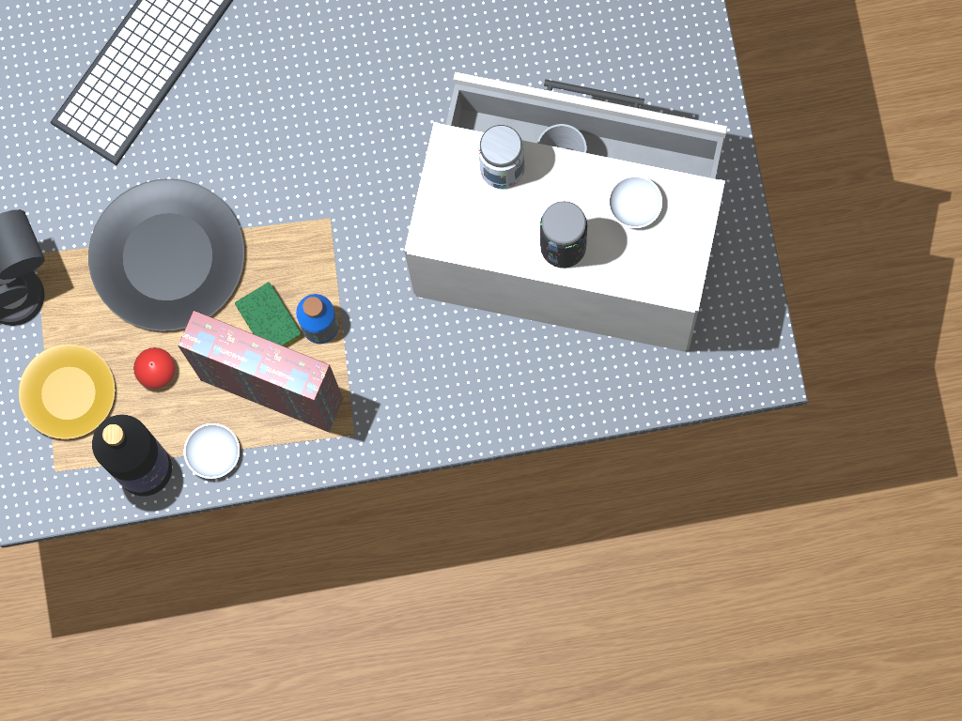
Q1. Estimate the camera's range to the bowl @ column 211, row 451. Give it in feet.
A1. 13.8

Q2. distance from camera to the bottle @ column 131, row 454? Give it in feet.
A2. 13.0

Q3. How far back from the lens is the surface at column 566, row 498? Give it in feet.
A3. 15.8

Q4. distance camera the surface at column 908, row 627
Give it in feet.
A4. 15.6

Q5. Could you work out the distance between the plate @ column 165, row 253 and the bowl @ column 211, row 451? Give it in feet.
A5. 1.1

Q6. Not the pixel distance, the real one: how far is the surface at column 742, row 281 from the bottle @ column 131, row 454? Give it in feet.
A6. 3.3

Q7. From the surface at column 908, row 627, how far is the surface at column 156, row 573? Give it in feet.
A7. 4.5

